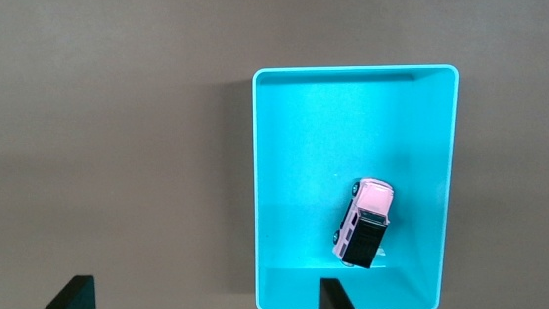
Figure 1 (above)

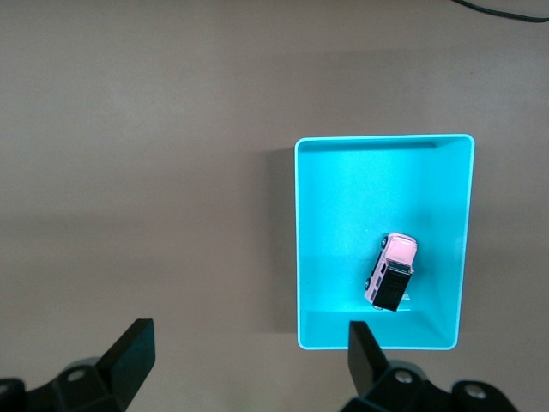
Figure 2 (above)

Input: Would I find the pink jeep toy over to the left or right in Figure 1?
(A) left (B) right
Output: B
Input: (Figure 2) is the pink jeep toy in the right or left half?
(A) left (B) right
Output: B
